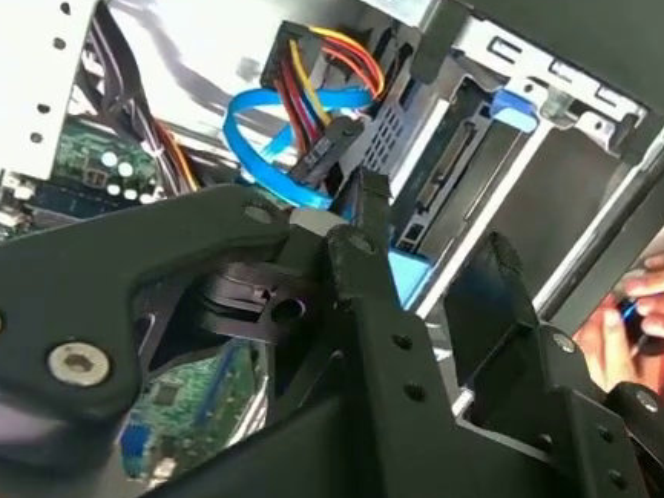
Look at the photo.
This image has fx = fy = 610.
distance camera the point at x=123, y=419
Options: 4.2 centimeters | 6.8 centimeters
6.8 centimeters
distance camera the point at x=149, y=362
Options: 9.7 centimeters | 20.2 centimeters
9.7 centimeters
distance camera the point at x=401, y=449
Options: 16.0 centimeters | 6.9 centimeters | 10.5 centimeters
6.9 centimeters
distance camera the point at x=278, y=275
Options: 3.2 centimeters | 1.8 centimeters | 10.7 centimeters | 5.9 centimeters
10.7 centimeters
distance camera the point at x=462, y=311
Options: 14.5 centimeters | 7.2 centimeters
14.5 centimeters
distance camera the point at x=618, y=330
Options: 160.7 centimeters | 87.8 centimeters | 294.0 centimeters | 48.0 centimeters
48.0 centimeters
